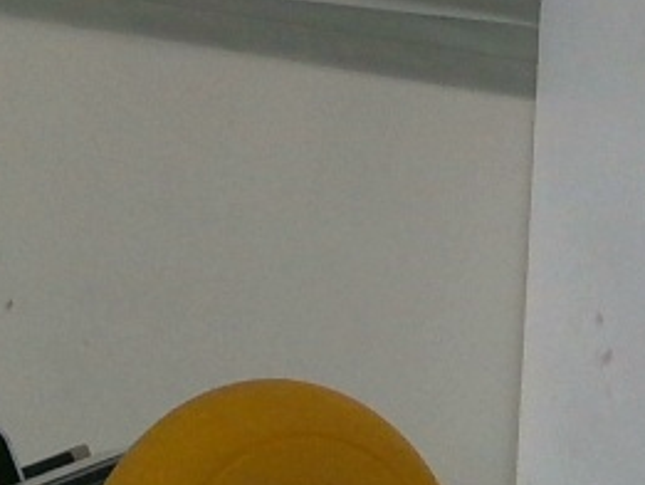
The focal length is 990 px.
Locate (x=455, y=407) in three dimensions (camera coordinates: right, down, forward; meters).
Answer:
(0.109, 0.135, 0.833)

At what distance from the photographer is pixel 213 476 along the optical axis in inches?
3.37

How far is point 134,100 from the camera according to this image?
0.83m

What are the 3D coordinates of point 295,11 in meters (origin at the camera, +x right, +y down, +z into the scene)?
(-0.025, -0.203, 0.856)

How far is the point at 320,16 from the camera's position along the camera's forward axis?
2.817ft

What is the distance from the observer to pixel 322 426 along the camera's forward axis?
8.9 centimetres

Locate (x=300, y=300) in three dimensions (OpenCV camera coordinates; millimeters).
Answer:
(-20, 48, 826)

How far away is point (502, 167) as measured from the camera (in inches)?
34.10

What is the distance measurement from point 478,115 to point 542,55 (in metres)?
0.08

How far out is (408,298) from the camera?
840mm

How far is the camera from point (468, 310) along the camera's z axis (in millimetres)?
846

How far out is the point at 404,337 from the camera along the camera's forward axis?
0.83 metres

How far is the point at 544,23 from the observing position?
87.4 cm

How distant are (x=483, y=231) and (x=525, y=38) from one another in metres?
0.18
